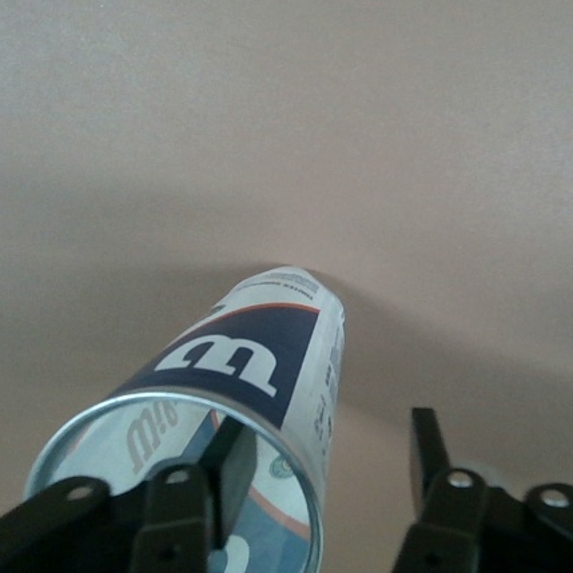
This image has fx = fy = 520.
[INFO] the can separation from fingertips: 0.037 m
